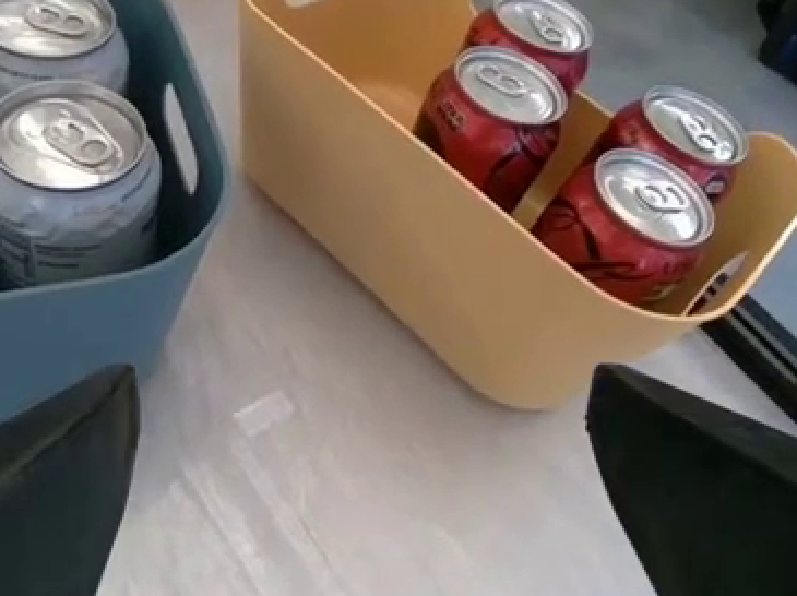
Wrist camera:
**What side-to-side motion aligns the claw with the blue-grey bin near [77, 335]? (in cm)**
8.9 cm to the left.

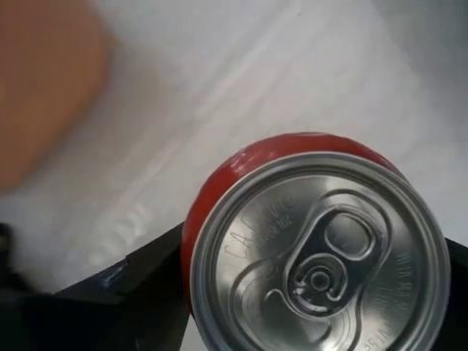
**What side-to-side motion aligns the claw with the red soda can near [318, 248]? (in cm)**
0.4 cm to the right.

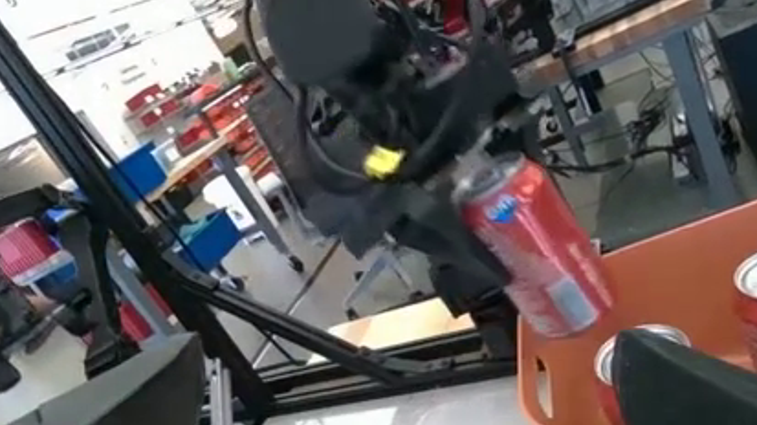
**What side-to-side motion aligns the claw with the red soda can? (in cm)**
9.6 cm to the right.

